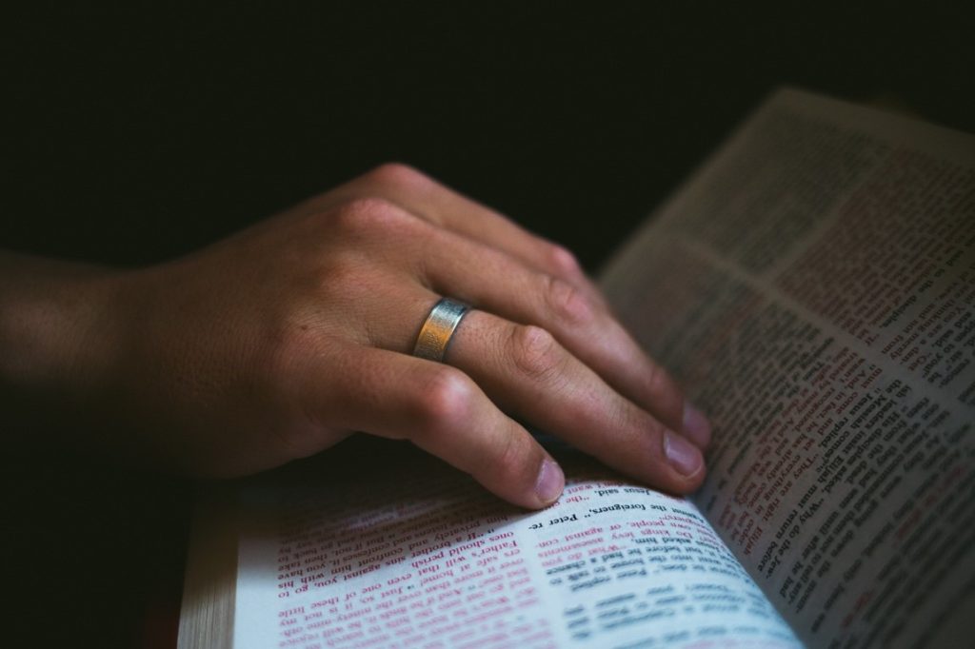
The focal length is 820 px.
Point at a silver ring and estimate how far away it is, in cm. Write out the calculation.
Location: (439, 329)
Opposite edges: (422, 358), (454, 301)
Apparent span = sqrt((454 - 422)^2 + (358 - 301)^2) = 65 px
Real span: about 1.9 cm
Depth = focal length * real span / apparent span = 820 * 1.9 / 65 = 24.0 cm
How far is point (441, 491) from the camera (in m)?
0.239
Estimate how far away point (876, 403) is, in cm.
22.8
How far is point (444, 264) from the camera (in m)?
0.260
